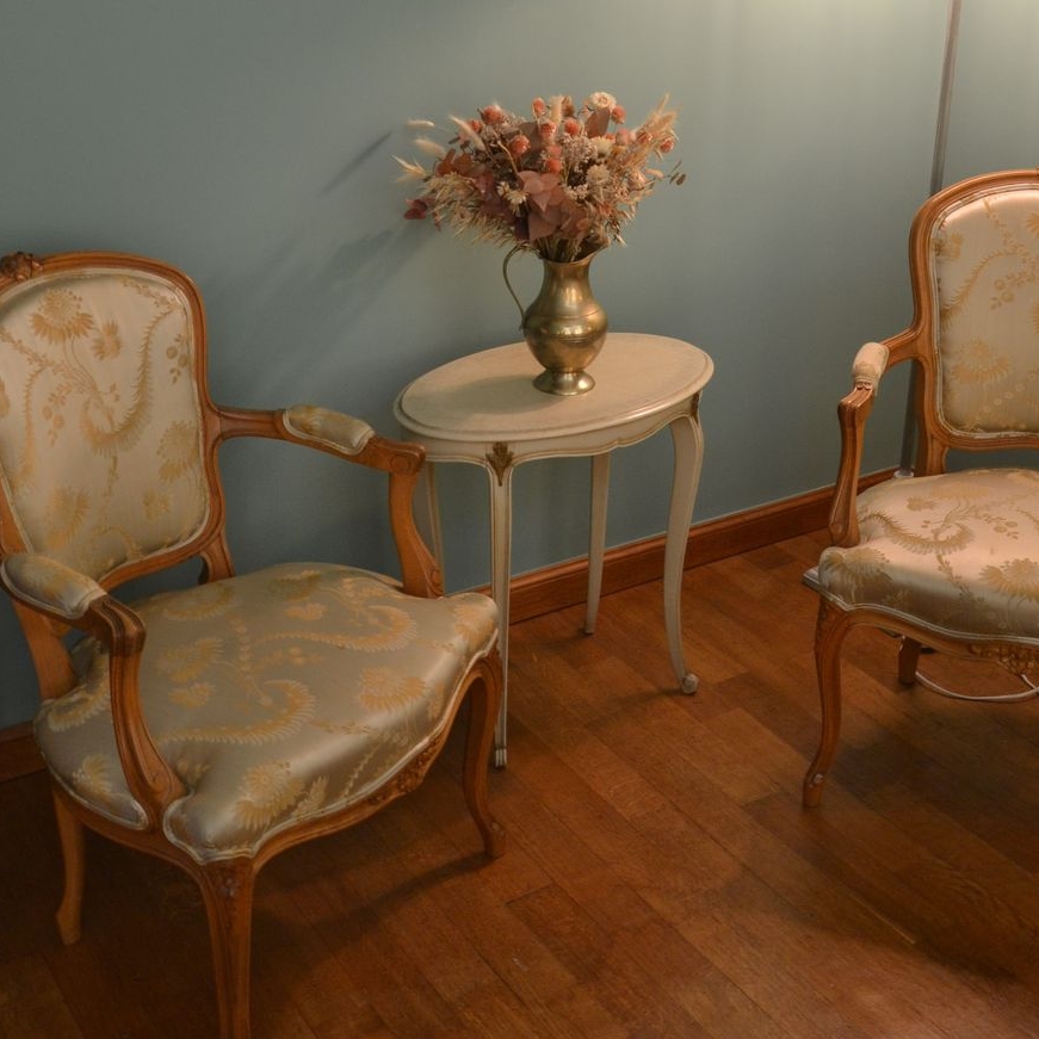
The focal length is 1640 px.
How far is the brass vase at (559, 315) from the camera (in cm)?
283.0
